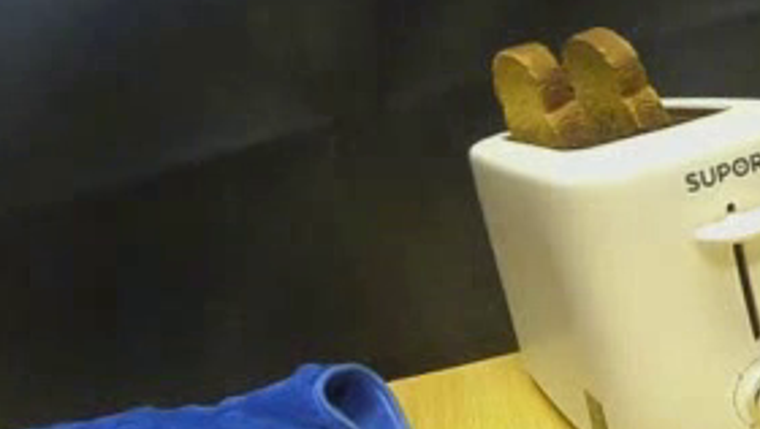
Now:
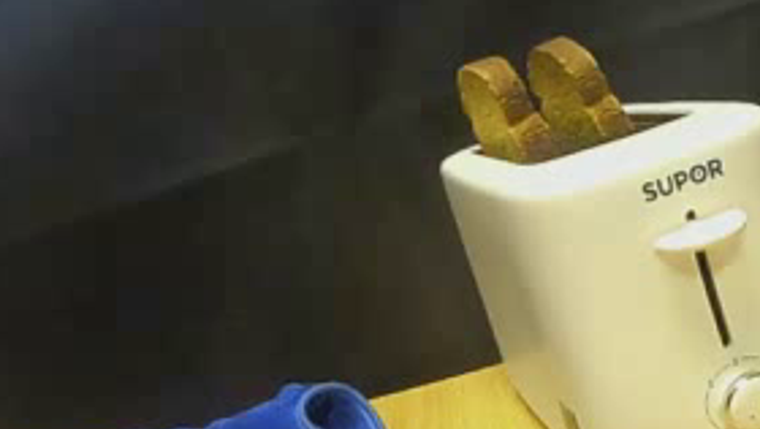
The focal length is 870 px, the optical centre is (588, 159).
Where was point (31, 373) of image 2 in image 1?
[38, 344]
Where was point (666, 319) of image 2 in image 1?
[700, 309]
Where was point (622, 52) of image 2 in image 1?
[653, 47]
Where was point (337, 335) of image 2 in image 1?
[356, 317]
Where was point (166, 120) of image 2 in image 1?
[193, 95]
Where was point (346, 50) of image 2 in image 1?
[377, 32]
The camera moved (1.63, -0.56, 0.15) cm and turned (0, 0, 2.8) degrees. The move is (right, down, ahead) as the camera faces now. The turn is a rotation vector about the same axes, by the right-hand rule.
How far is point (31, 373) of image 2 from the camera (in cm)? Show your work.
Match in image 1: (38, 344)
Lens distortion: too large to triangulate
Depth ≈ 48.4 cm
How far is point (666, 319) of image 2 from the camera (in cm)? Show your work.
Match in image 1: (700, 309)
Lens distortion: too large to triangulate
Depth ≈ 32.3 cm
